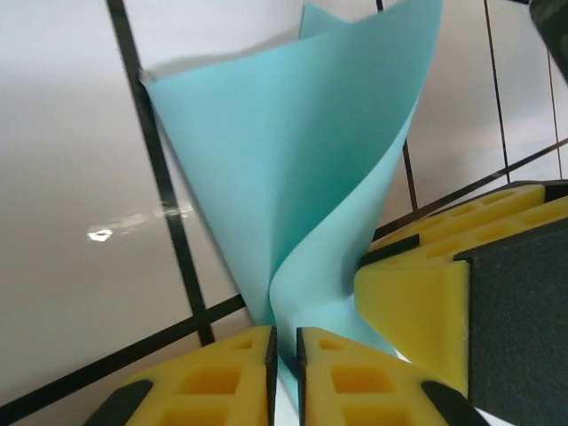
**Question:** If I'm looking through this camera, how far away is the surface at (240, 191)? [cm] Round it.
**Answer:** 9 cm.

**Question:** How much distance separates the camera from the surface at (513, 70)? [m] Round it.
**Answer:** 0.21 m.

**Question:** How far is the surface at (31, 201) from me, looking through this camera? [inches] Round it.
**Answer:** 3 in.

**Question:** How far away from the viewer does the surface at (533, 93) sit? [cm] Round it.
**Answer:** 23 cm.

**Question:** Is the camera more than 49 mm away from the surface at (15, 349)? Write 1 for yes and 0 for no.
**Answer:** 1

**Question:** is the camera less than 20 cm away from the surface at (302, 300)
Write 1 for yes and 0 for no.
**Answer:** 1

